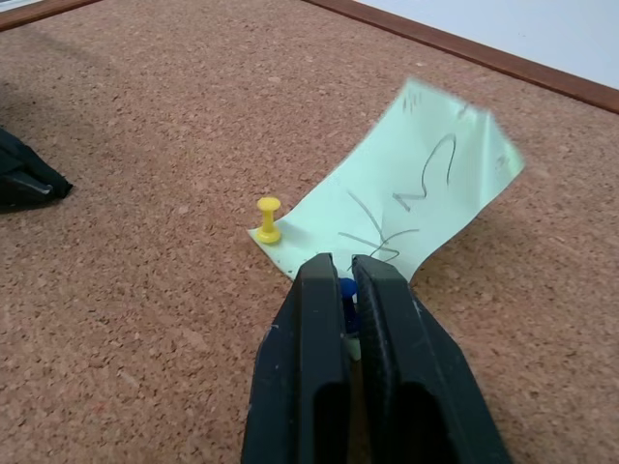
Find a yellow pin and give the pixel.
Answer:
(268, 218)

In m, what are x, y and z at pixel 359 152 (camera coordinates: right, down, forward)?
(0.019, -0.028, 0.132)

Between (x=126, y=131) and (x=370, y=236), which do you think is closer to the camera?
(x=370, y=236)

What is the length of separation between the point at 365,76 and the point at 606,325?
0.451 ft

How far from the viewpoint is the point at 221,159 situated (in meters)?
0.141

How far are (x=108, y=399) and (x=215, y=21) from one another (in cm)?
20.4

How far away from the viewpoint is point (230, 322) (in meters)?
0.100

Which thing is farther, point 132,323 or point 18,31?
point 18,31

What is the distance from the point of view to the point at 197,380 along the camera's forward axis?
9.1 cm

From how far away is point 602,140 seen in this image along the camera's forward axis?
6.06 inches

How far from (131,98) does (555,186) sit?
175mm

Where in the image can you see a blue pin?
(345, 288)

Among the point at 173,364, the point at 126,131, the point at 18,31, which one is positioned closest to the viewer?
the point at 173,364

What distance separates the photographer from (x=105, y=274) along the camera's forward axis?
10.9cm

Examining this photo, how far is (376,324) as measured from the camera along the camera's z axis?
2.71 inches

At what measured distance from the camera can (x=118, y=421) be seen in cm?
8.5

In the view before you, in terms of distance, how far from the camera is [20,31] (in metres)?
0.203

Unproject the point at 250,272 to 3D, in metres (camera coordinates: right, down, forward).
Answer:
(-0.016, 0.012, 0.110)

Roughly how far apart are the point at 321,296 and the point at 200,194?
0.235 feet
